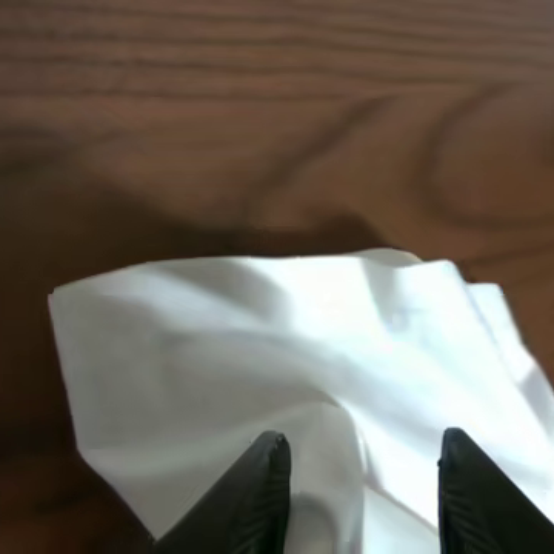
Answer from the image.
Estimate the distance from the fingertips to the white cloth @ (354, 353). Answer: Roughly 5.2 centimetres.
